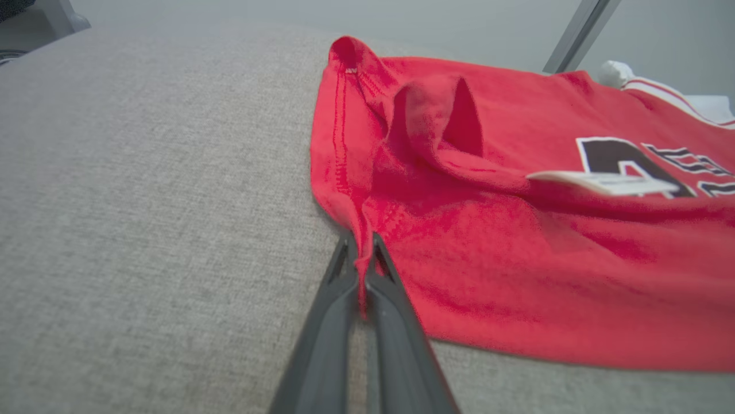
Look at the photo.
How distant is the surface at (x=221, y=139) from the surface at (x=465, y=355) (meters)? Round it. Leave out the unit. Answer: 0.15
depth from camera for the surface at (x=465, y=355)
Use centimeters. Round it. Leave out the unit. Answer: 9
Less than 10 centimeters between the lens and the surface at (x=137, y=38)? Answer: no
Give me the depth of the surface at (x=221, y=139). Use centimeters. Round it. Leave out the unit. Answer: 14
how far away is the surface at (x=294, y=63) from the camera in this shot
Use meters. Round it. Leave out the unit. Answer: 0.21
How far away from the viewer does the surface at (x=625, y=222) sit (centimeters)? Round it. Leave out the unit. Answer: 12
